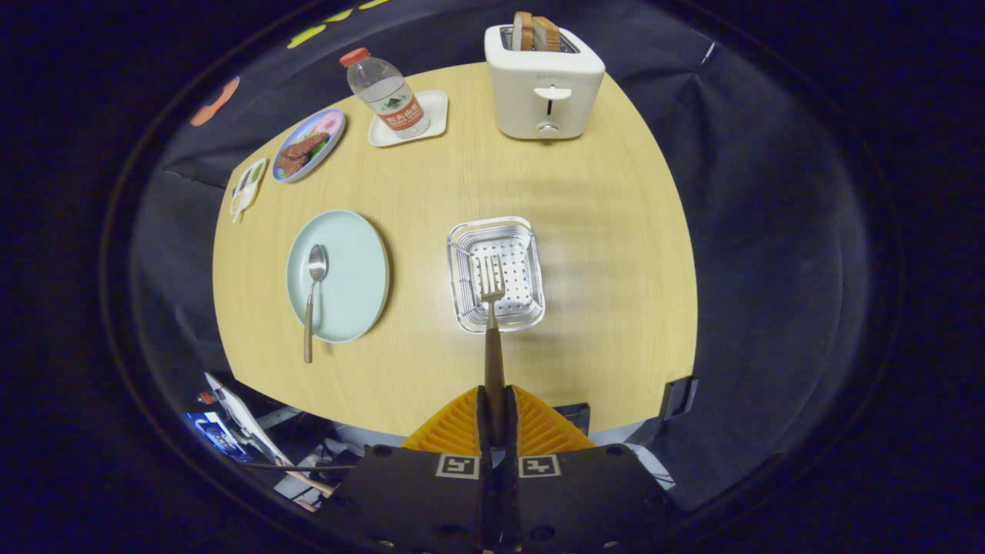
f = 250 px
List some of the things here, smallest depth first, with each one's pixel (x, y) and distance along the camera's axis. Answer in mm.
white square plate: [435, 103]; 303 mm
spoon: [317, 265]; 306 mm
light green plate: [352, 293]; 311 mm

